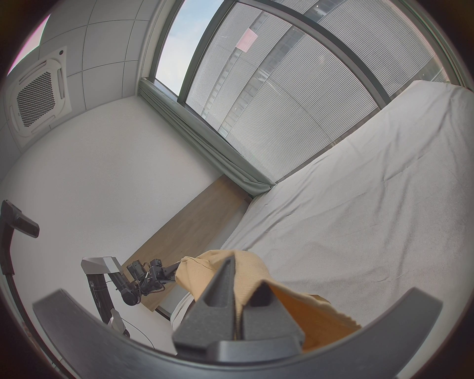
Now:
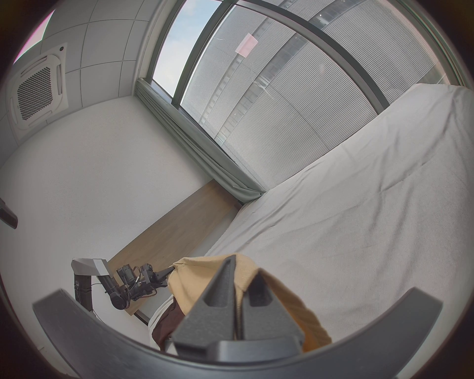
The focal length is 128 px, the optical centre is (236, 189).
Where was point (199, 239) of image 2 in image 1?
[214, 232]
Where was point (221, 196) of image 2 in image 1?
[232, 190]
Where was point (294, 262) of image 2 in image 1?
[315, 243]
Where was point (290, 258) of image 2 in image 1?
[311, 240]
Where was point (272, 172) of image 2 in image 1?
[281, 166]
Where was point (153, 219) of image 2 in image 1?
[169, 215]
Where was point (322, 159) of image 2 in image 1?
[329, 152]
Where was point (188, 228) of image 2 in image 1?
[203, 223]
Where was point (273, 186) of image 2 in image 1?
[282, 179]
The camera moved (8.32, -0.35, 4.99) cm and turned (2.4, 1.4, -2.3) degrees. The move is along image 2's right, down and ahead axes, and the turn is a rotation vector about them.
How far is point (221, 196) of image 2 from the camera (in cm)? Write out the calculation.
Same point in image 1: (232, 190)
Lens distortion: small
With the camera's turn undone = (232, 190) rotated by (-2.4, -1.4, 2.3) degrees = (229, 195)
Parallax in x = 229 - 221 = 8 px, too small to triangulate
Depth by eye ≈ 143.6 cm
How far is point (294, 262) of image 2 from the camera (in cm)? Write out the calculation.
Same point in image 1: (315, 243)
Lens distortion: too large to triangulate
Depth by eye ≈ 31.8 cm
